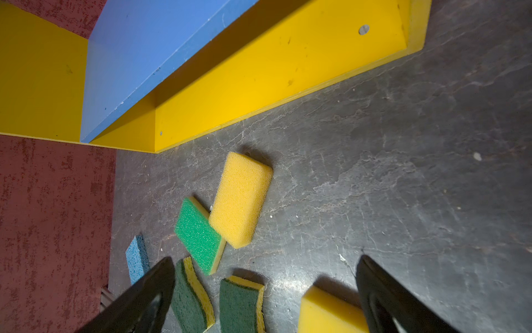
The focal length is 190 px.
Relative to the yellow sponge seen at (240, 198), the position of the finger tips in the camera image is lower.
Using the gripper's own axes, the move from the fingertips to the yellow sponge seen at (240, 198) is 1.2in to the left, 2.6in down and 5.7in forward.
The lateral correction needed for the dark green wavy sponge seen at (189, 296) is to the left.
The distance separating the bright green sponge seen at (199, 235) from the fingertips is 9.7in.
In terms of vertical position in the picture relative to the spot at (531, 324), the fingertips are further up.
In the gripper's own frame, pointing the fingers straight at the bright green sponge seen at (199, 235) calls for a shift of 4.2in to the left and 5.9in down.
